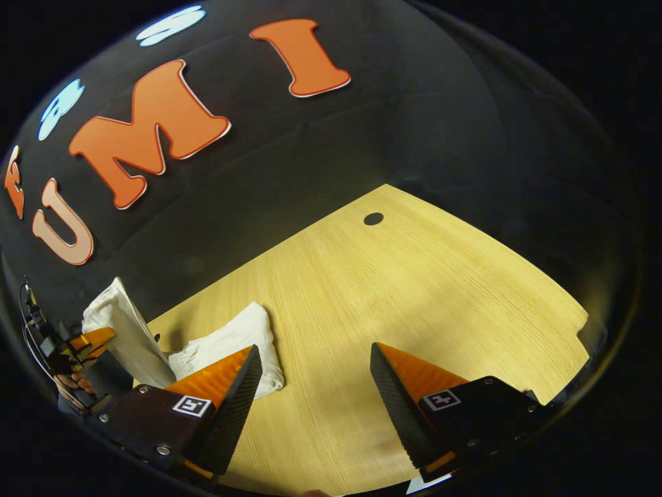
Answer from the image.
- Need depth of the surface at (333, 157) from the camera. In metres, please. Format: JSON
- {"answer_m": 0.53}
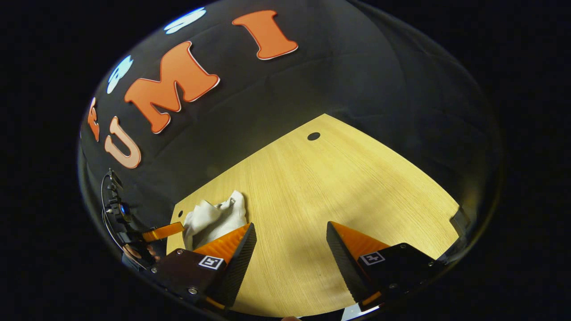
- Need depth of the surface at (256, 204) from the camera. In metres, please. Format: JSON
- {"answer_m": 0.41}
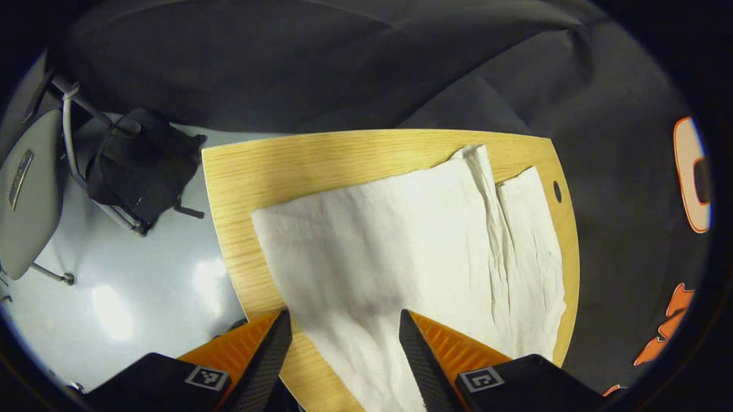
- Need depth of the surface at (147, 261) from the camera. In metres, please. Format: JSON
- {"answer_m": 0.56}
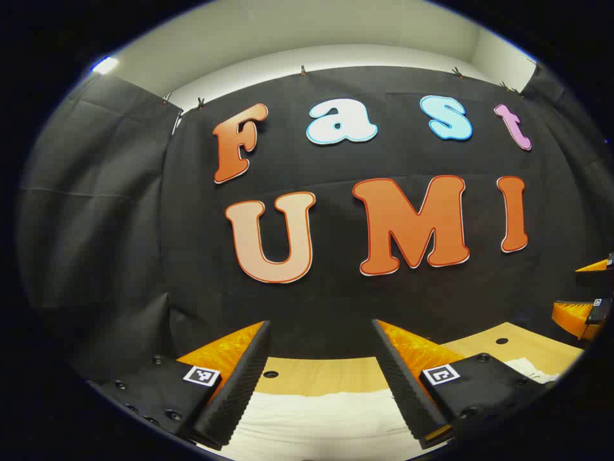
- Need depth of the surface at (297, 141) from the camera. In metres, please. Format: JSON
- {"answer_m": 0.64}
